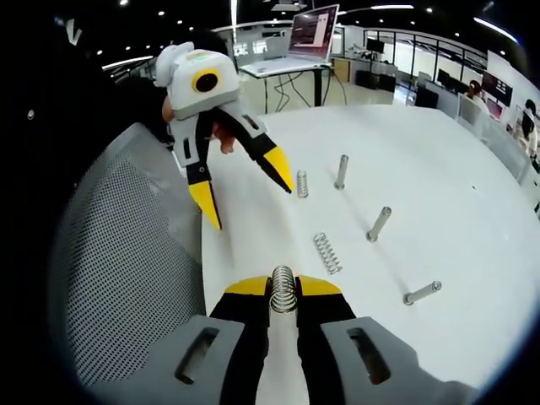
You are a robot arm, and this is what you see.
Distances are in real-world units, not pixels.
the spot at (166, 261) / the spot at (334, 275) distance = 20.6 cm
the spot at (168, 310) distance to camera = 14.7 cm
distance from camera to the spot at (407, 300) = 13.9 cm
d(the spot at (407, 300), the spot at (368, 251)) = 8.4 cm
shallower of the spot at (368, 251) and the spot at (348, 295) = the spot at (348, 295)
